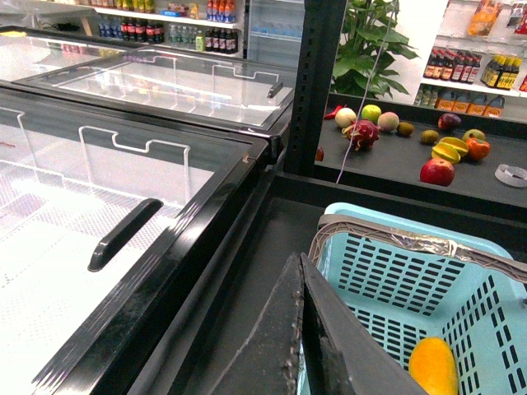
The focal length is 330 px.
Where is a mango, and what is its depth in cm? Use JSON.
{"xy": [434, 369], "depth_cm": 47.4}
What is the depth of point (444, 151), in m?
1.175
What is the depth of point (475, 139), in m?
1.241
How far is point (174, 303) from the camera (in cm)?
47.4
